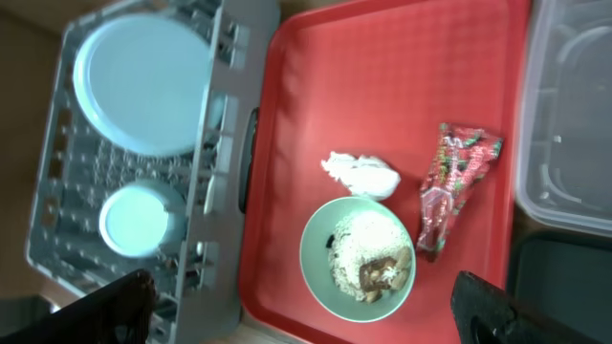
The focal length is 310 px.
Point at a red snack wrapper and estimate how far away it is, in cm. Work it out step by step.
Position in the image: (469, 146)
Edge pixels: (432, 260), (473, 128)
Apparent span = sqrt((473 - 432)**2 + (260 - 128)**2) = 138 px
Physical span ~ 13.2 cm
Distance = focal length * physical span / apparent span = 310 * 13.2 / 138 = 29.7 cm
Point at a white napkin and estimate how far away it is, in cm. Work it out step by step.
Position in the image: (364, 173)
Edge pixels: (348, 187), (373, 156)
Apparent span = sqrt((373 - 348)**2 + (187 - 156)**2) = 40 px
Physical span ~ 4.3 cm
Distance = focal length * physical span / apparent span = 310 * 4.3 / 40 = 33.3 cm
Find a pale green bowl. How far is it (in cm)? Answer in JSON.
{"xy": [360, 311], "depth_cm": 31.1}
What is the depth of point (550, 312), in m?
0.250
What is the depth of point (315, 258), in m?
0.350
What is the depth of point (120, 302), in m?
0.077
